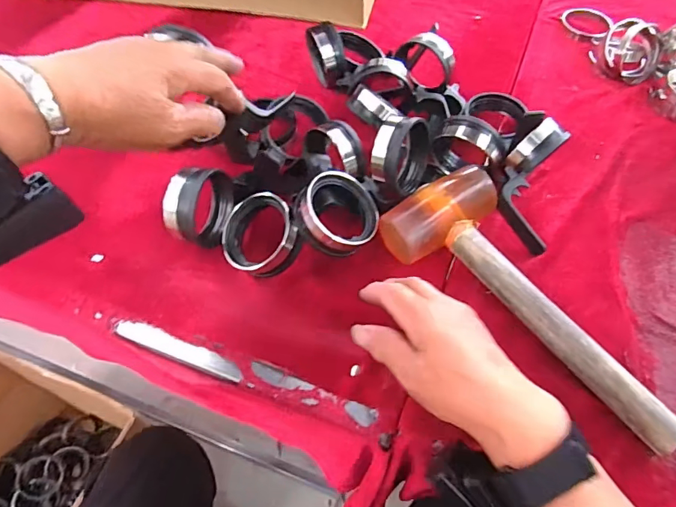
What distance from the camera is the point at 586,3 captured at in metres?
0.68

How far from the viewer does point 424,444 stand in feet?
1.12

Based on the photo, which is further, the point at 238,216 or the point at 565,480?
the point at 238,216

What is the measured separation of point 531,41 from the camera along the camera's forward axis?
0.63 m

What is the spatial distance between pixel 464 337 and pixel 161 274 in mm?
281

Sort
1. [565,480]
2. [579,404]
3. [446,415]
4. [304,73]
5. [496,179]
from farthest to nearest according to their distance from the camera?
[304,73] > [496,179] > [579,404] > [446,415] > [565,480]

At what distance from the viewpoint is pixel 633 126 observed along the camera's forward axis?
19.89 inches

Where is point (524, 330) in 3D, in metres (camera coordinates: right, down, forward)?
(0.154, 0.064, 0.364)

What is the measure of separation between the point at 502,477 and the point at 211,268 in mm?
294

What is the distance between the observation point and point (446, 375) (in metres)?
0.28

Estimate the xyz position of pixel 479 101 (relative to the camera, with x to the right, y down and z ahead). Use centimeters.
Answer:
(16.3, -17.5, 51.2)

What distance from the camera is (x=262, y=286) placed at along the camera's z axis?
41.9 centimetres

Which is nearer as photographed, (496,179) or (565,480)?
(565,480)

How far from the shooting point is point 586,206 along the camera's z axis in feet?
1.43

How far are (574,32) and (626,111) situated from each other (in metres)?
0.18

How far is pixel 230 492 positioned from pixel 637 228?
3.119 ft

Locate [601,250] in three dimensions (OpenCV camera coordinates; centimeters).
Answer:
(24.1, -0.3, 39.5)

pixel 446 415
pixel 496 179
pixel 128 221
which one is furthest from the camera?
pixel 128 221

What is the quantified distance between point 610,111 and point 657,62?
0.358 feet

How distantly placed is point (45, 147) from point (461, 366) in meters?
0.26

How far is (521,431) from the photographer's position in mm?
258

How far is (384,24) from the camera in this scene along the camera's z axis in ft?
2.16

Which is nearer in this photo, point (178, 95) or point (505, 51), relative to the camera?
point (178, 95)
